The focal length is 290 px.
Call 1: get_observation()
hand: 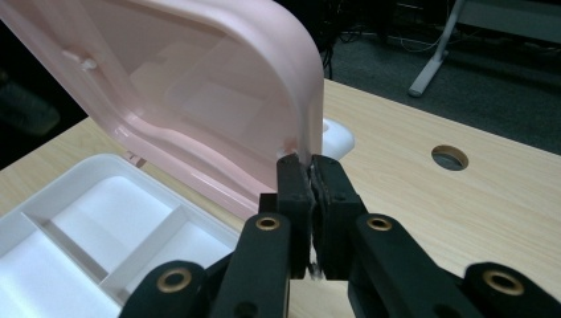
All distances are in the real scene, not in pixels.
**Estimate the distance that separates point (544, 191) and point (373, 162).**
21.5 cm

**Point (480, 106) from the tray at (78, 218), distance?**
171.7 cm

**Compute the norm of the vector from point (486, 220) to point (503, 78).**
166.5 cm

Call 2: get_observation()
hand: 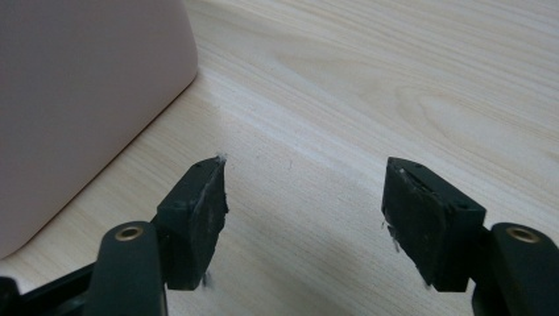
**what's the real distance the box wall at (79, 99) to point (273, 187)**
8.8 cm

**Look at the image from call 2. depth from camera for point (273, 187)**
13.8 cm

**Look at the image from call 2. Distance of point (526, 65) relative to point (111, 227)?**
25.3 cm

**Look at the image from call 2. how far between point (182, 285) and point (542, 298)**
7.4 cm

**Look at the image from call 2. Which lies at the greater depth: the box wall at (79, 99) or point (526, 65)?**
point (526, 65)

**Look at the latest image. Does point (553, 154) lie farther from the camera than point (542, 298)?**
yep

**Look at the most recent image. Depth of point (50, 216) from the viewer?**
12.6 cm

